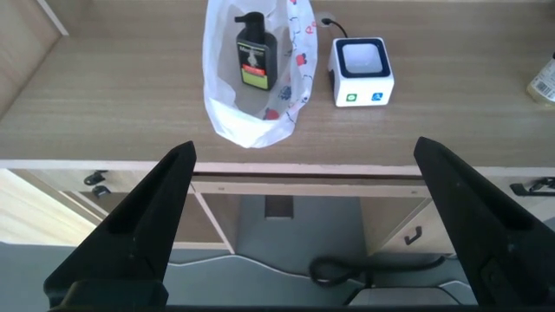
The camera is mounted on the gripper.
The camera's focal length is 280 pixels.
[INFO] the point at (298,181) compared to the white shopping bag @ (247,130), nearer: The white shopping bag @ (247,130).
[INFO] the dark pump bottle @ (252,56) depth: 472 mm.
[INFO] the white scanner @ (362,70) depth (from camera): 478 mm.
[INFO] camera-to-point at (343,107) distance: 510 mm.
[INFO] more distant: the point at (84,23) or the point at (533,168): The point at (84,23).
[INFO] the point at (427,128) camera distance: 484 mm.
